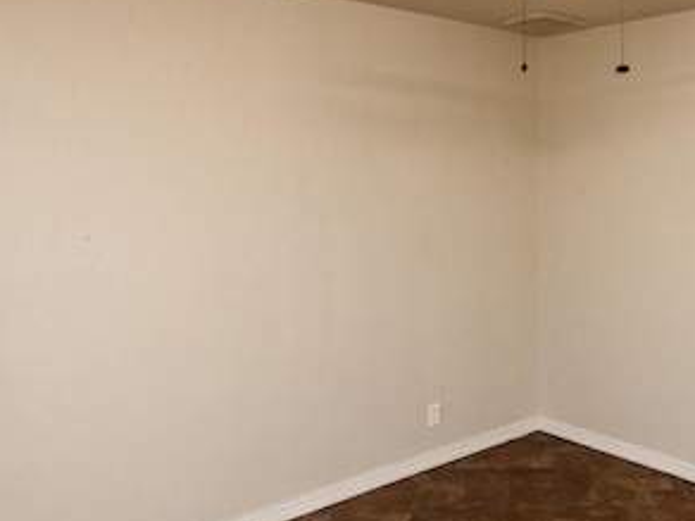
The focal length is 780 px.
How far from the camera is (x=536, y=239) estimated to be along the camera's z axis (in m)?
4.75

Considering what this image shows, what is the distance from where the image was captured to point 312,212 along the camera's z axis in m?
3.84

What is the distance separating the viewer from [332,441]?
3.98m

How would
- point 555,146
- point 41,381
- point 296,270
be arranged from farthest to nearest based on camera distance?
point 555,146 > point 296,270 > point 41,381

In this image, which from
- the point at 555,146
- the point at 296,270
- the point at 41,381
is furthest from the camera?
the point at 555,146

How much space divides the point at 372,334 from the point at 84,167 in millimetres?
1554

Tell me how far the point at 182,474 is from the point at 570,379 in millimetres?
2290

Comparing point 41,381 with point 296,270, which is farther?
point 296,270

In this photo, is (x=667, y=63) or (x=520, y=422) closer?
(x=667, y=63)

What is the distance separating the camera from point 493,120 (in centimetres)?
450

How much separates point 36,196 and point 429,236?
1.90 m

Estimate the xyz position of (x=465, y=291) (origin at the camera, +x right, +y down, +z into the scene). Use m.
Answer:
(0.68, 0.18, 4.42)

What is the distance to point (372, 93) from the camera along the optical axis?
4004 millimetres

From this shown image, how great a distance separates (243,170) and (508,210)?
1.70 m

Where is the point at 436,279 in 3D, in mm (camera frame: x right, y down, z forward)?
(500, 104, 4293)

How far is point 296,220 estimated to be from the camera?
379 cm

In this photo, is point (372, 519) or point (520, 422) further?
point (520, 422)

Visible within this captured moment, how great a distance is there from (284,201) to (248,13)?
2.76 ft

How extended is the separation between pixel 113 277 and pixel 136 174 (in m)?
0.42

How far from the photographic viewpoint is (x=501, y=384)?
4638 millimetres

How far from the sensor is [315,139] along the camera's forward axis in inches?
151

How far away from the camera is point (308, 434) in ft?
12.8

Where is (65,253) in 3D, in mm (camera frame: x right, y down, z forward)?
(-1031, -30, 3252)
